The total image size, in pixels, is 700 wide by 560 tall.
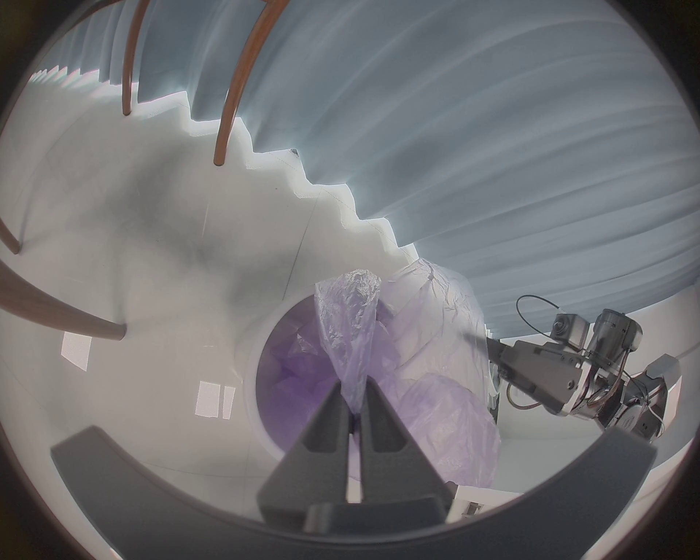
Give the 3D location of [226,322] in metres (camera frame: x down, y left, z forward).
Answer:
(0.082, 0.243, 0.326)

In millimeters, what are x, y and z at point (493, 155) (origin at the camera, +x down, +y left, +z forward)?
(-272, -310, 298)

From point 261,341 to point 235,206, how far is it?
382 millimetres

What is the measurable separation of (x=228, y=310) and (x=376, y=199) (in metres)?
0.488

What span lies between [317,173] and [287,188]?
9.7cm

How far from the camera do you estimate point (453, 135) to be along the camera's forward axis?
0.343 m

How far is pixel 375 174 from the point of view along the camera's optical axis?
517 millimetres

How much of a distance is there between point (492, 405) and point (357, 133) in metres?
2.174

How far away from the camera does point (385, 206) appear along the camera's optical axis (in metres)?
0.536

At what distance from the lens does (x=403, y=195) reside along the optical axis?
47.9cm

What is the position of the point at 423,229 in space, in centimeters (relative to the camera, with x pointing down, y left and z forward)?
(-18.6, -26.5, 64.1)

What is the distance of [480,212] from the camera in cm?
48.8

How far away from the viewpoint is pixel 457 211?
538mm

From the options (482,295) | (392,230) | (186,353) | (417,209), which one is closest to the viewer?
(186,353)

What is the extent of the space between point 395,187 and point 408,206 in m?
0.174

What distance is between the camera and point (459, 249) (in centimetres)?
69.6

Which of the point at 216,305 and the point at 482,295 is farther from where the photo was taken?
the point at 482,295

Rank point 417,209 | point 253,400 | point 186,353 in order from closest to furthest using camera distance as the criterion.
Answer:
point 253,400 < point 186,353 < point 417,209

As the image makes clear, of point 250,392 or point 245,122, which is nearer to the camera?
point 250,392

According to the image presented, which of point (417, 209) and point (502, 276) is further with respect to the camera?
point (502, 276)

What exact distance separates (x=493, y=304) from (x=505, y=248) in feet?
2.081

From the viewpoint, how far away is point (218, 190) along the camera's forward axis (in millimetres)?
359

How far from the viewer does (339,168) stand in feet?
1.535
